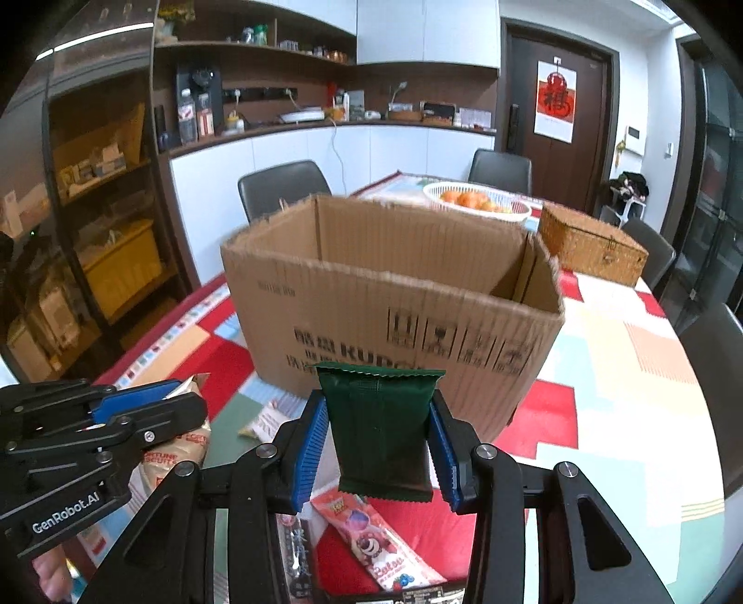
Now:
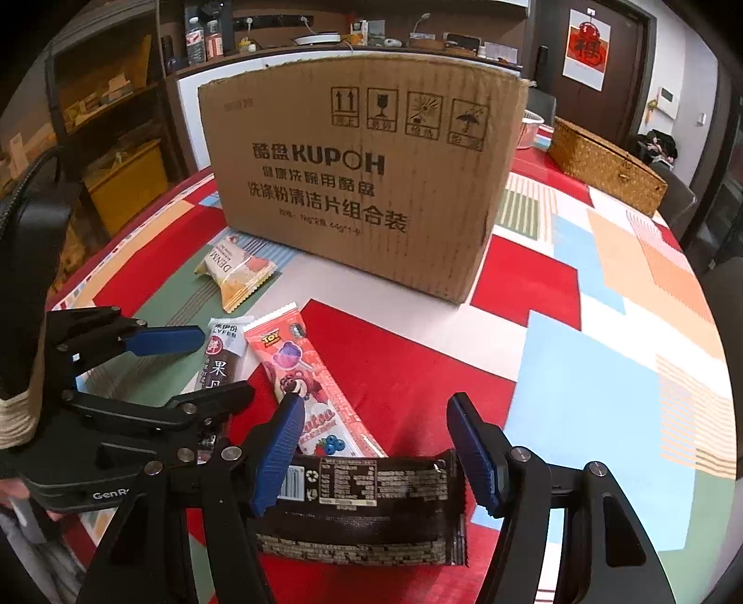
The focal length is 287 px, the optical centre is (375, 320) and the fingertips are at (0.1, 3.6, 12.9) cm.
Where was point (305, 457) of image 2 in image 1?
[387, 593]
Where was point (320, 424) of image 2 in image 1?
[393, 567]
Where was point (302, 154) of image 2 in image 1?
[352, 354]
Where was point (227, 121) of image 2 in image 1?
[261, 299]
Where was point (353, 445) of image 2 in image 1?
[421, 577]
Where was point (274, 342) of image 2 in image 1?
[342, 510]
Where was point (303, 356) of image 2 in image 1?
[371, 520]
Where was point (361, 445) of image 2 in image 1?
[426, 576]
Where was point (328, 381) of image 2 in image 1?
[393, 536]
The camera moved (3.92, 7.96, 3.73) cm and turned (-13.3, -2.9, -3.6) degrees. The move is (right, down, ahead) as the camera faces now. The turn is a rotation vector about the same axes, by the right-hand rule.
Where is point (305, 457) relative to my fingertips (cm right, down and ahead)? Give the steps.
In image 1: (387, 593)
Lens distortion: too large to triangulate
Estimated depth ≈ 11.7 cm
Right of the camera ≈ -3.2 cm
Down from the camera ≈ 6.2 cm
Offset = (right, down, depth) - fingertips = (-3.2, 6.2, 11.7) - (0.1, 3.6, 12.9) = (-3.3, 2.6, -1.2) cm
Between the fingers? no
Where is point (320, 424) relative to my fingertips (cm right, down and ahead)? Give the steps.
In image 1: (393, 567)
Lens distortion: noticeable, but triangulation still works here
Corrected for the turn = (393, 567) rotated by (13.3, 2.9, 3.6) degrees = (393, 470)
Disparity in x = 393 - 320 = 73 px
Pixels from centre = 393 - 375 = 18 px
Depth = (focal length × move right - pixels from centre × move ahead) / disparity = (287 × 3.92 - 18 × 3.73) / 73 = (1125.04 - 67.14) / 73 = 1057.9 / 73 = 14.5 cm
Right of the camera ≈ -3.0 cm
Down from the camera ≈ 5.6 cm
Offset = (right, down, depth) - fingertips = (-3.0, 5.6, 14.5) - (0.1, 3.6, 12.9) = (-3.1, 2.0, 1.6) cm
Between the fingers? no
